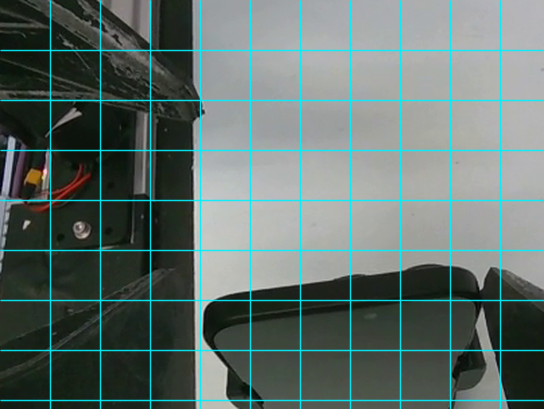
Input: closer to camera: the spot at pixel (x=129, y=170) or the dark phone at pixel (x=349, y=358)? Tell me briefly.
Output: The dark phone at pixel (x=349, y=358) sits closer.
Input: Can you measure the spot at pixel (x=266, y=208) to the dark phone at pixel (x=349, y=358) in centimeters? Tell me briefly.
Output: Somewhere around 27.8 centimetres.
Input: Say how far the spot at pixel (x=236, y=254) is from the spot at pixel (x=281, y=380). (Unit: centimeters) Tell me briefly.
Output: Straight line: 25.6 centimetres.
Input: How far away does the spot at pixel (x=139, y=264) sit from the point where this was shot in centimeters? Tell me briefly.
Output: The camera is 42.2 centimetres from the spot at pixel (x=139, y=264).
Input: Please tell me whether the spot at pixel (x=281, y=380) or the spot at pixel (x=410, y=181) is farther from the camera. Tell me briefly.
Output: The spot at pixel (x=410, y=181) is further away.
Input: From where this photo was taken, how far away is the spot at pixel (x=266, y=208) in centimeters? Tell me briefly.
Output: About 42.9 centimetres from the camera.
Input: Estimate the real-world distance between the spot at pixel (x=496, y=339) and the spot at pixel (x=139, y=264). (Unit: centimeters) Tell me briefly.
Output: Best guess: 33.2 centimetres.
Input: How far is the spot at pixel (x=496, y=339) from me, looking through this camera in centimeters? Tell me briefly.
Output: I'd estimate 13.2 centimetres.
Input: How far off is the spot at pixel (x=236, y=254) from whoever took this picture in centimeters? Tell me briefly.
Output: It's about 41.9 centimetres away.
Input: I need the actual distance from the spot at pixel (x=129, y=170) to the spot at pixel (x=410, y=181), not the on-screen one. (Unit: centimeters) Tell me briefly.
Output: It's about 23.0 centimetres.
